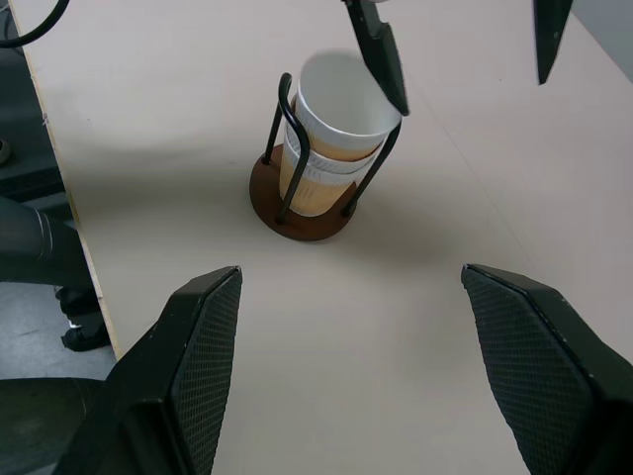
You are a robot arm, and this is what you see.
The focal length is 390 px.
farther from camera: the spot at <387, 357> or the spot at <388, 47>?
Answer:
The spot at <387, 357>
Please determine how far apart the spot at <213, 133> and the paper cups at <331, 130> are. Report lengths in cm. Write numbers in words.
Answer:
Eighteen centimetres
What's the length of the vector from the spot at <500, 237> to the spot at <388, 47>? Report lengths in cm. Write numbers in words.
Answer:
Twenty-seven centimetres
Depth of the paper cups at <331, 130> from the viewer? Report lengths in cm. Write numbers in words.
Answer:
Twenty-three centimetres
Depth order question: does the spot at <500, 237> come after the spot at <564, 312> going away from the camera?
Answer:
Yes
How far would I have to move to get from the spot at <387, 357> to the spot at <208, 298> in a straight line? Report lengths in cm. Write numbers in words.
Answer:
Twenty-seven centimetres
Is it the case that the spot at <213, 133> lies farther from the camera than the spot at <493, 343>?
Answer:
Yes
